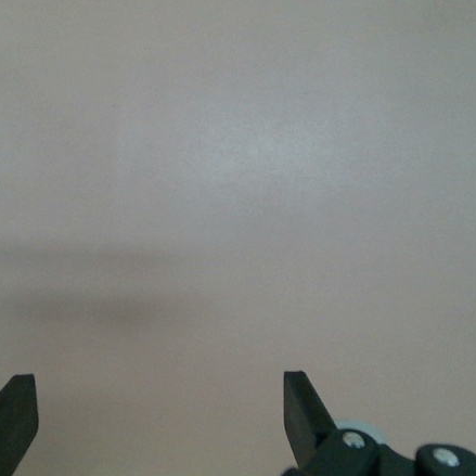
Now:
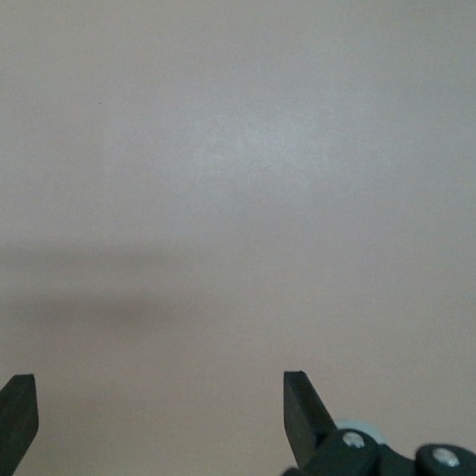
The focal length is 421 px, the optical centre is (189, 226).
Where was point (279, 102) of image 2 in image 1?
[293, 110]
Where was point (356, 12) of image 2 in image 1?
[372, 22]
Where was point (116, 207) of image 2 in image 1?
[127, 211]
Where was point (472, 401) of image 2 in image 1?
out of view
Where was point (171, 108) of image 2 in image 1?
[185, 113]
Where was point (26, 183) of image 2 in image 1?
[37, 184]
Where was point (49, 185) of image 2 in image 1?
[60, 187]
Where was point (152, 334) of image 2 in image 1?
[159, 339]
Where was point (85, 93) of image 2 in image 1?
[98, 96]
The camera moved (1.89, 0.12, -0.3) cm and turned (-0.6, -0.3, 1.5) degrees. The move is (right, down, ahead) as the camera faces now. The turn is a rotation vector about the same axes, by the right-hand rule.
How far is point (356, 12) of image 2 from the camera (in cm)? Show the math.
In image 1: (372, 22)
Lens distortion: small
With the camera's turn undone = (372, 22) rotated by (0.6, 0.3, -1.5) degrees = (370, 11)
Disparity in x = 370 − 356 = 14 px
Pixels from centre = 370 − 189 = 181 px
Depth = (focal length × move right − pixels from centre × move ahead) ÷ disparity = (421 × 1.89 − 181 × (-0.3)) ÷ 14 = (795.69 − (-54.3)) ÷ 14 = 849.99 ÷ 14 = 60.7 cm
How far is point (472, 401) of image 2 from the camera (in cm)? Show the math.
In image 1: out of view, so can't triangulate
Estimated depth ≈ 64.7 cm
